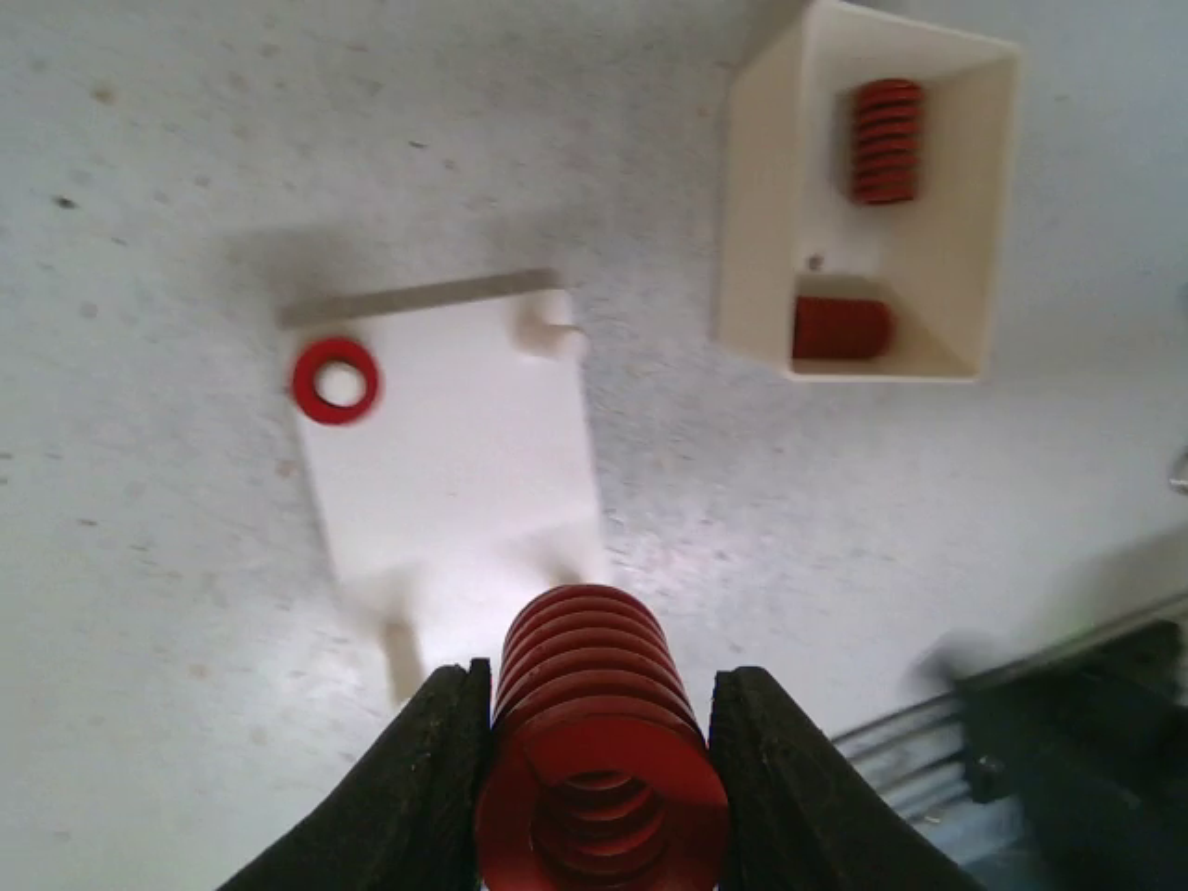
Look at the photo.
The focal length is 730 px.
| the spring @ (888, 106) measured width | 3.0 cm |
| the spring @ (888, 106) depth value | 33.9 cm |
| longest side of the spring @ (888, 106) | 5.5 cm |
